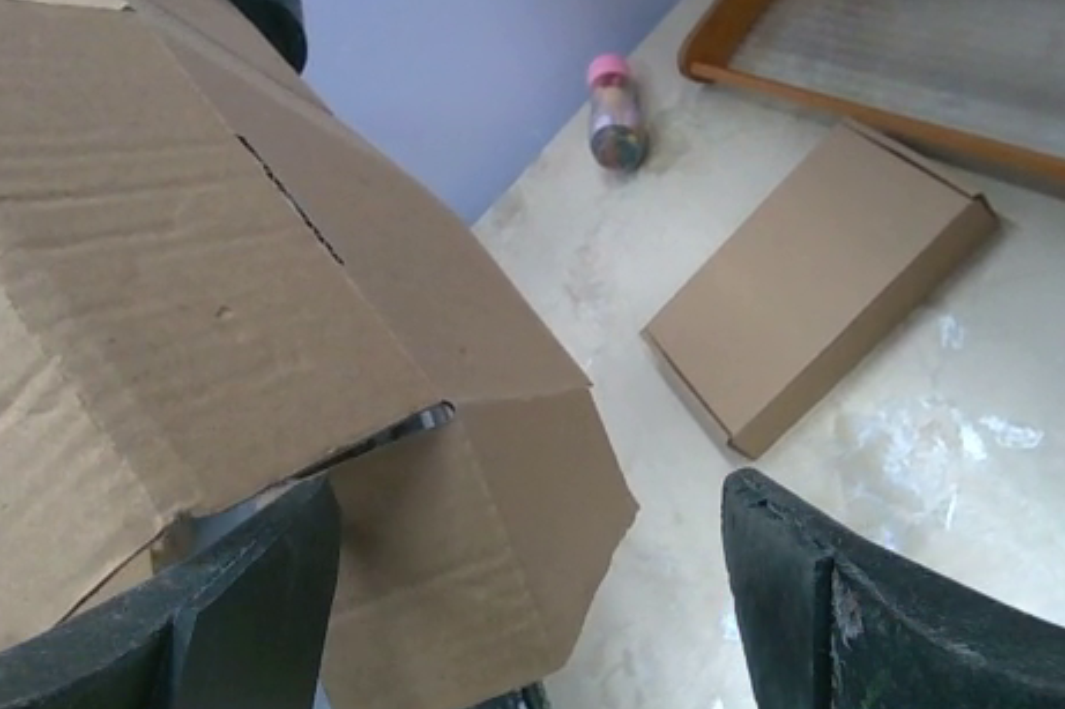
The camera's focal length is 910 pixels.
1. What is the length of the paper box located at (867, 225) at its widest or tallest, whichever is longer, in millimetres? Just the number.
204
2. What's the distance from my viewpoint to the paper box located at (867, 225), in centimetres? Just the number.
55.3
